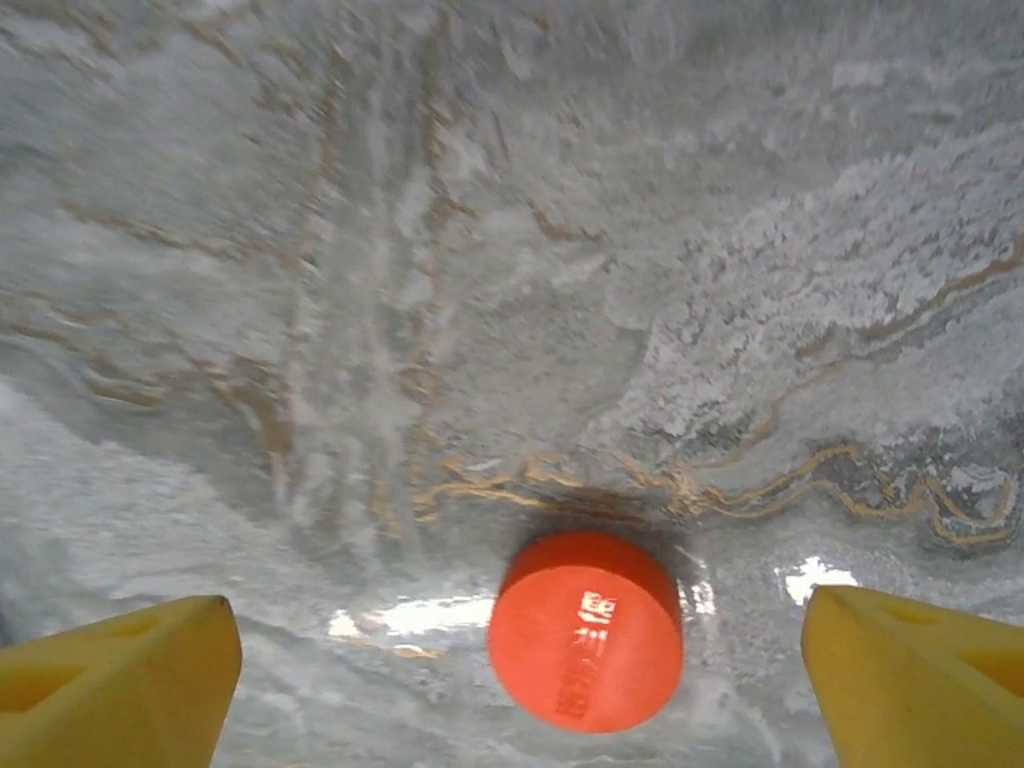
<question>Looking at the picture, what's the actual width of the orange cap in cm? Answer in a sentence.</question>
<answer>A gripper closing on the orange cap needs an opening of about 4.9 centimeters.</answer>
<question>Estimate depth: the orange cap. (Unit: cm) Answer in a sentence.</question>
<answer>Looking through the camera, the orange cap is about 15.7 centimeters away.</answer>
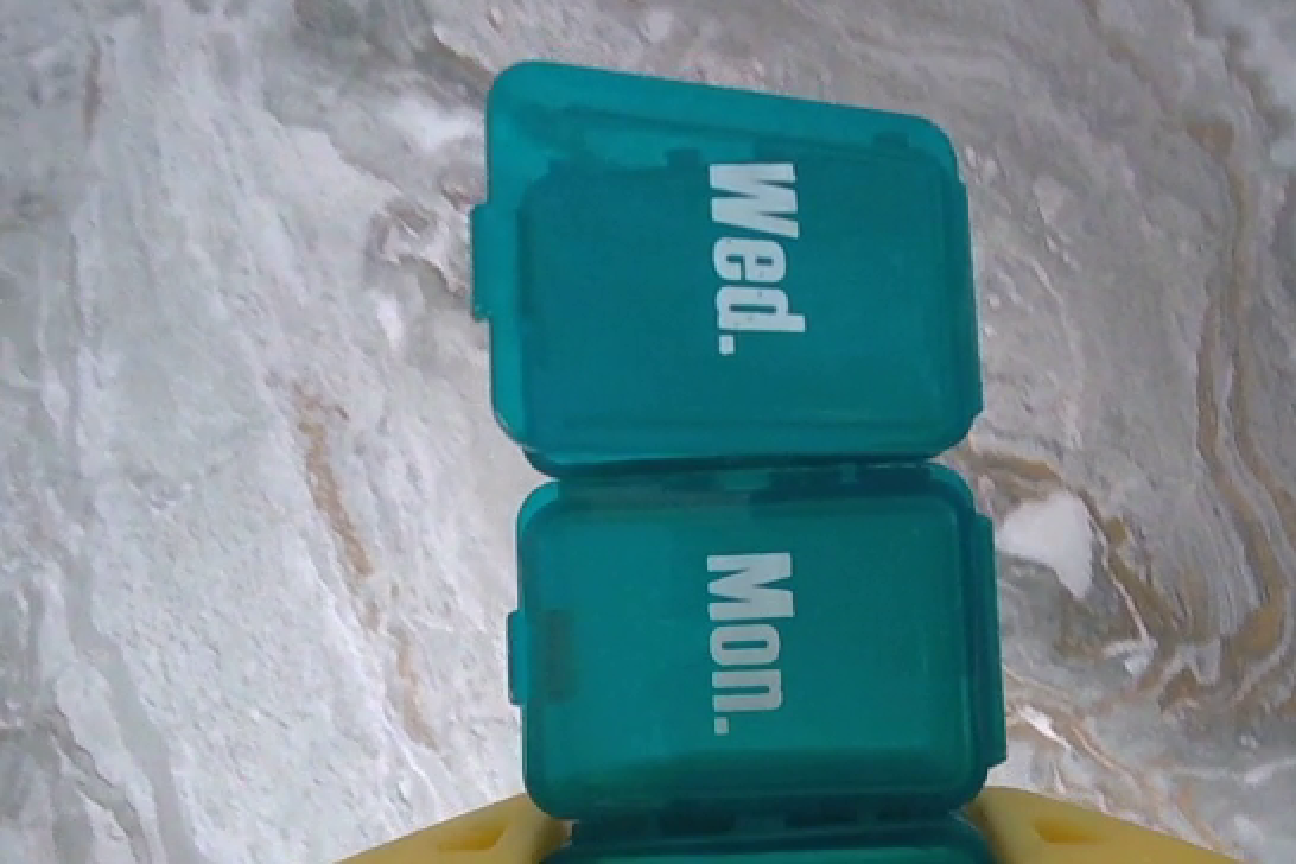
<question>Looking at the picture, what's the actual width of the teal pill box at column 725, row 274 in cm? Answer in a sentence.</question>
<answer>A gripper closing on the teal pill box at column 725, row 274 needs an opening of about 4.1 centimeters.</answer>
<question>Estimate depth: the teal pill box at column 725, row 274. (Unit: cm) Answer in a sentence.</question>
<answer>Looking through the camera, the teal pill box at column 725, row 274 is about 7.6 centimeters away.</answer>
